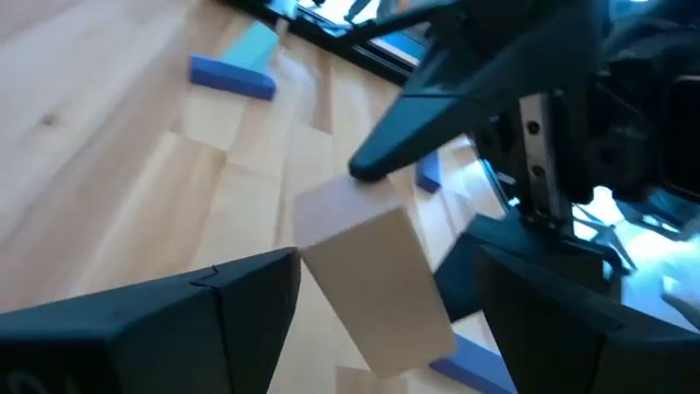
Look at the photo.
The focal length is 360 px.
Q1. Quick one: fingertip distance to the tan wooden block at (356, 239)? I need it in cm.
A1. 2cm.

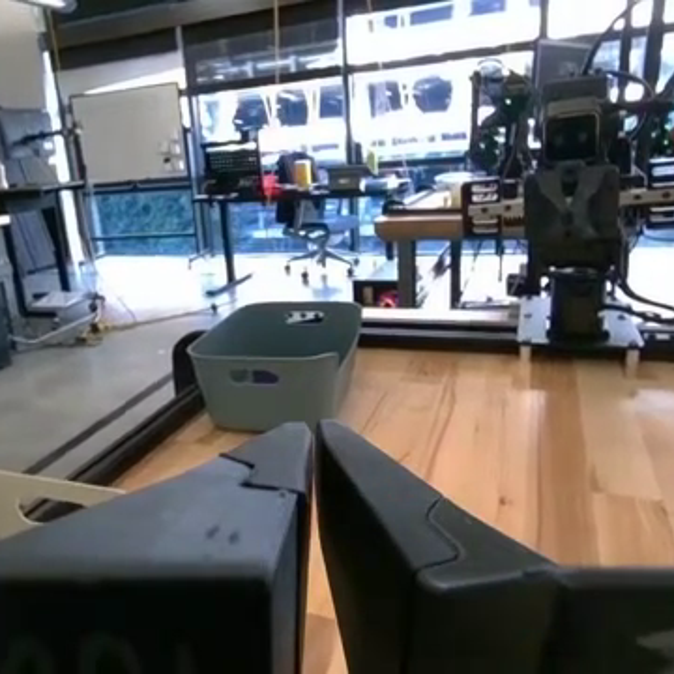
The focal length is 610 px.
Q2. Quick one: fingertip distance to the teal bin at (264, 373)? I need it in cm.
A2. 42cm.

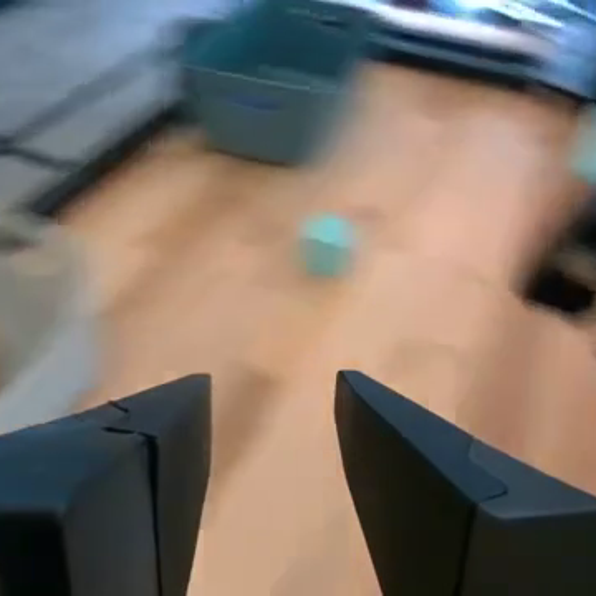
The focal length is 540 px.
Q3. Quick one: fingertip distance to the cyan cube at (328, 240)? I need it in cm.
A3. 26cm.

